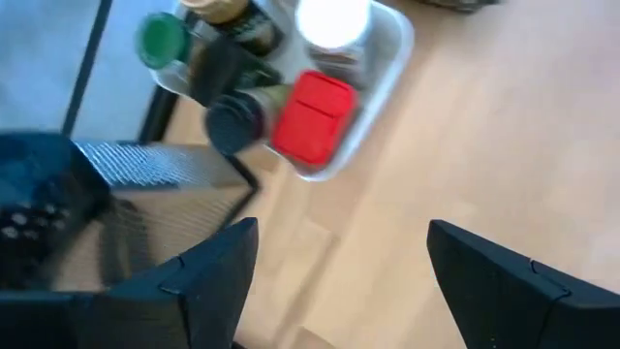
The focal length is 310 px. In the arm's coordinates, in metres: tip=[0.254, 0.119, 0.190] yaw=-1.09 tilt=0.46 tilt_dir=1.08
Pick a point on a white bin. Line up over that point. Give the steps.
White bin: pixel (373, 92)
Spot straight below the gripper: (380, 202)
Error right in the picture ≈ 0.000 m
Error up in the picture ≈ 0.087 m
Picture right, in the arm's axes = (cos(yaw), sin(yaw)) = (cos(-1.09), sin(-1.09)) = (0.462, -0.887)
Picture up, in the arm's axes = (-sin(yaw), cos(yaw)) = (0.887, 0.462)
Move = error right × picture right + error up × picture up = 0.000 × (0.462, -0.887) + 0.087 × (0.887, 0.462) = (0.077, 0.040) m
Target = tip + move = (0.254, 0.119) + (0.077, 0.040) = (0.331, 0.159) m
Distance to move = √(0.077² + 0.040²) = 0.087 m
Lined up before moving (within 0.02 m)? 0.087 ≥ 0.02, so no
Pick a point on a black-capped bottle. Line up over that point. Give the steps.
Black-capped bottle: pixel (231, 123)
Spot straight below the gripper: (380, 202)
Error right in the picture ≈ -0.100 m
Error up in the picture ≈ 0.062 m
Picture right, in the arm's axes = (cos(yaw), sin(yaw)) = (cos(-1.09), sin(-1.09)) = (0.462, -0.887)
Picture up, in the arm's axes = (-sin(yaw), cos(yaw)) = (0.887, 0.462)
Move = error right × picture right + error up × picture up = -0.100 × (0.462, -0.887) + 0.062 × (0.887, 0.462) = (0.009, 0.117) m
Target = tip + move = (0.254, 0.119) + (0.009, 0.117) = (0.263, 0.236) m
Distance to move = √(0.009² + 0.117²) = 0.117 m
Lined up before moving (within 0.02 m)? 0.117 ≥ 0.02, so no
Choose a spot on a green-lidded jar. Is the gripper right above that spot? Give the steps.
Green-lidded jar: pixel (159, 39)
Spot straight below the gripper: (380, 202)
Error right in the picture ≈ -0.159 m
Error up in the picture ≈ 0.129 m
Picture right, in the arm's axes = (cos(yaw), sin(yaw)) = (cos(-1.09), sin(-1.09)) = (0.462, -0.887)
Picture up, in the arm's axes = (-sin(yaw), cos(yaw)) = (0.887, 0.462)
Move = error right × picture right + error up × picture up = -0.159 × (0.462, -0.887) + 0.129 × (0.887, 0.462) = (0.041, 0.201) m
Target = tip + move = (0.254, 0.119) + (0.041, 0.201) = (0.295, 0.320) m
Distance to move = √(0.041² + 0.201²) = 0.205 m
Lined up (within 0.02 m)? 0.205 ≥ 0.02, so no
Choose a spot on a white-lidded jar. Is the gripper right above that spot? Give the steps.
White-lidded jar: pixel (332, 19)
Spot straight below the gripper: (380, 202)
Error right in the picture ≈ -0.022 m
Error up in the picture ≈ 0.123 m
Picture right, in the arm's axes = (cos(yaw), sin(yaw)) = (cos(-1.09), sin(-1.09)) = (0.462, -0.887)
Picture up, in the arm's axes = (-sin(yaw), cos(yaw)) = (0.887, 0.462)
Move = error right × picture right + error up × picture up = -0.022 × (0.462, -0.887) + 0.123 × (0.887, 0.462) = (0.099, 0.076) m
Target = tip + move = (0.254, 0.119) + (0.099, 0.076) = (0.353, 0.195) m
Distance to move = √(0.099² + 0.076²) = 0.125 m
Lined up (within 0.02 m)? 0.125 ≥ 0.02, so no
